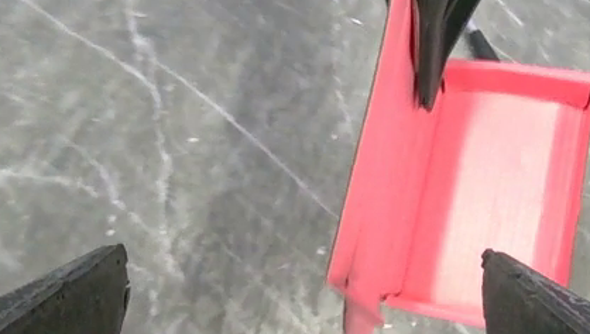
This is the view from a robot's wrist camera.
closer to camera: the paper box near [500, 188] or the spot at pixel [259, 99]?

The paper box near [500, 188]

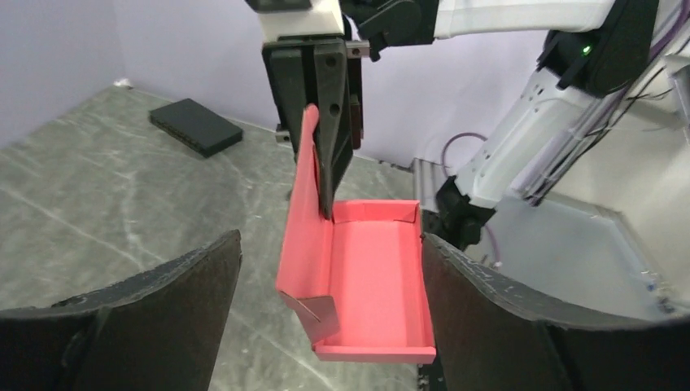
closer to camera: the spot at pixel [363, 296] or the spot at pixel [597, 39]?

The spot at pixel [363, 296]

